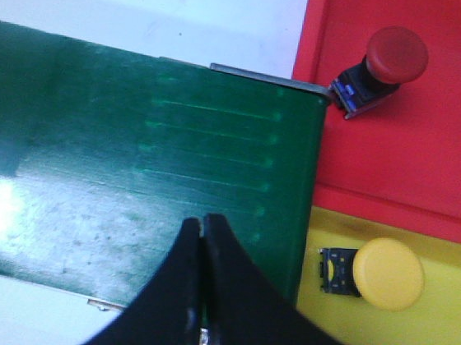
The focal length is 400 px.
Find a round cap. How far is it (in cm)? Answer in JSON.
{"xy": [388, 271], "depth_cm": 22.1}
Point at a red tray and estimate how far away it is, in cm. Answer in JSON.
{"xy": [393, 162], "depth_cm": 31.5}
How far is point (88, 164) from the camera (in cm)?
23.8
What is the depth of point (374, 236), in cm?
29.4
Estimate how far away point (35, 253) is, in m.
0.224
